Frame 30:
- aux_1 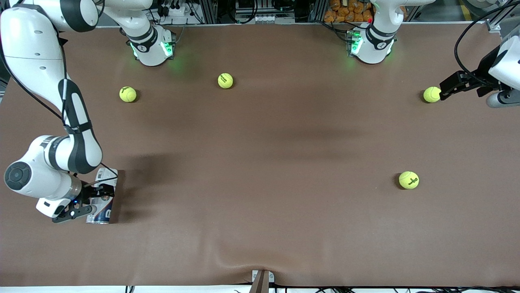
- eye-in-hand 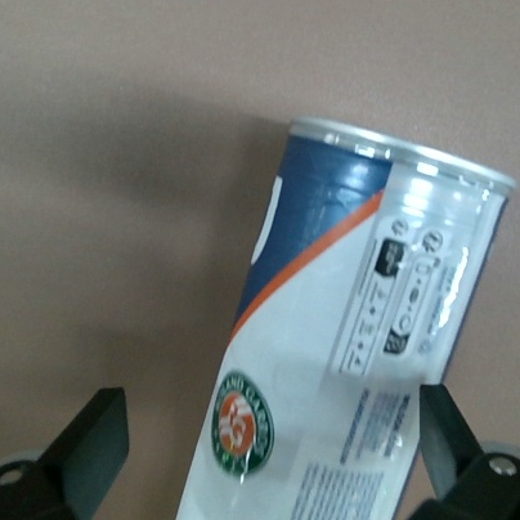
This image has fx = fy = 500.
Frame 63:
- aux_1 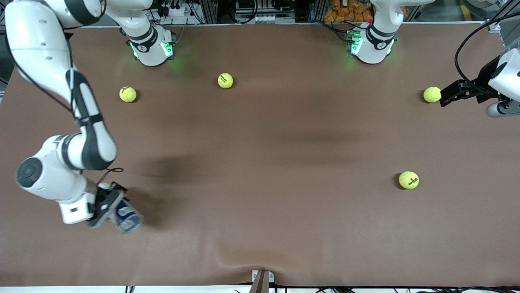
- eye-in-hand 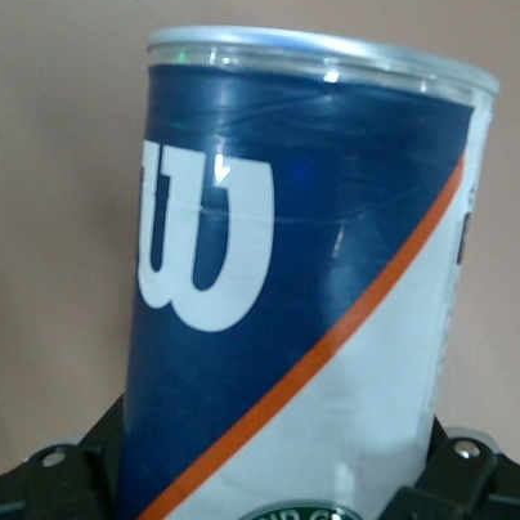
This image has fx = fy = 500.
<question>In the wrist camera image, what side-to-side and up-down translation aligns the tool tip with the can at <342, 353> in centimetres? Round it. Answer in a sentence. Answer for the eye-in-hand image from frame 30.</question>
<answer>Adjust 2 centimetres right and 3 centimetres up.</answer>
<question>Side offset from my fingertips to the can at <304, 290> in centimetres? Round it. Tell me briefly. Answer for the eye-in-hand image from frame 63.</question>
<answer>Close to 1 centimetre right.</answer>
